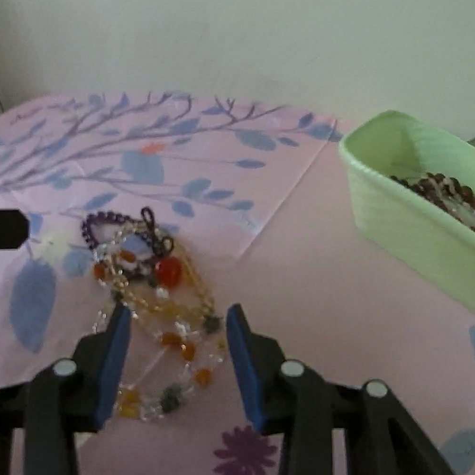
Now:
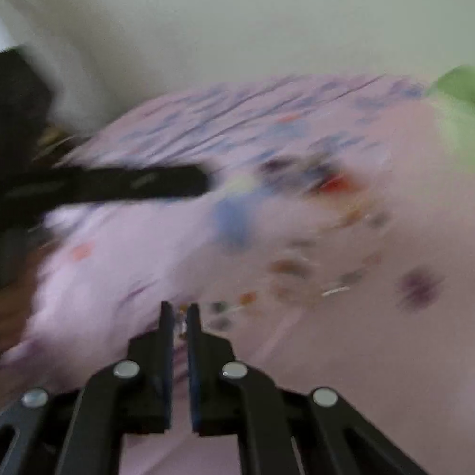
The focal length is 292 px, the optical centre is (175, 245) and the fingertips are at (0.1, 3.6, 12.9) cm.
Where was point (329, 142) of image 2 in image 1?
[191, 190]
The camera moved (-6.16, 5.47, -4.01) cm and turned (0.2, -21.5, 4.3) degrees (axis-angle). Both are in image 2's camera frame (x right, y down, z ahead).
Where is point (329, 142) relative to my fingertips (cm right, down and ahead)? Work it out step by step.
In image 1: (191, 190)
Lens distortion: too large to triangulate
Depth ≈ 23.9 cm
Right of the camera ≈ 14.7 cm
Down from the camera ≈ -9.8 cm
From the fingertips = (right, down, depth) − fingertips = (14.7, -9.8, 23.9) − (0.1, 3.6, 12.9) = (14.6, -13.4, 11.0) cm
Would the fingertips close on that exact spot? no
